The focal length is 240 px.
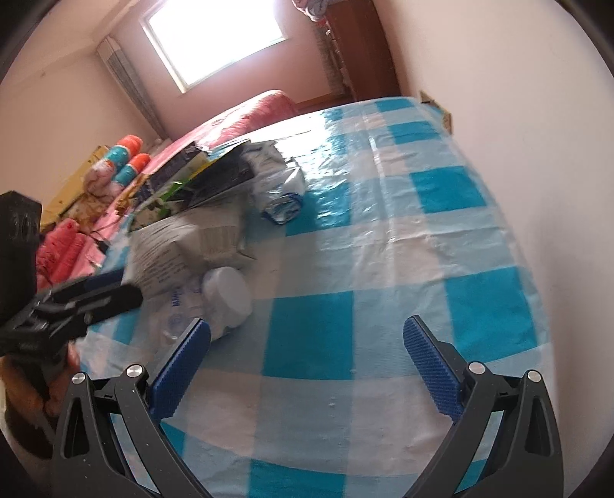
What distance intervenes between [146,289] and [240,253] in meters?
0.087

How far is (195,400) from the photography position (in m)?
0.132

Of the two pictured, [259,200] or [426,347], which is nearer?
[426,347]

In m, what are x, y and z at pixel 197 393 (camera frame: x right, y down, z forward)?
(-0.081, 0.102, 0.135)

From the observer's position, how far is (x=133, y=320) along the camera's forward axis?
0.208 metres

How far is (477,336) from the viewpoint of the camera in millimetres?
101

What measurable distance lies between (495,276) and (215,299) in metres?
0.182

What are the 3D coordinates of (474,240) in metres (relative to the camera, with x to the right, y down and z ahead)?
(0.115, -0.009, 0.135)

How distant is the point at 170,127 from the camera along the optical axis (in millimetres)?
2444

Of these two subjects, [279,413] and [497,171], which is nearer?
[279,413]

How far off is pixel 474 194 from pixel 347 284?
0.132 m

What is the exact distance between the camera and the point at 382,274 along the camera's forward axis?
14.8 cm

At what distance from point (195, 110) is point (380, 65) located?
91.08 inches

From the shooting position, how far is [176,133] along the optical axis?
252.0 cm

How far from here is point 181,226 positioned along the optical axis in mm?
166

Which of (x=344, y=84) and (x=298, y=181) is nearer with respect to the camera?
(x=298, y=181)

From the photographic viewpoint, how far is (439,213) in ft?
0.521
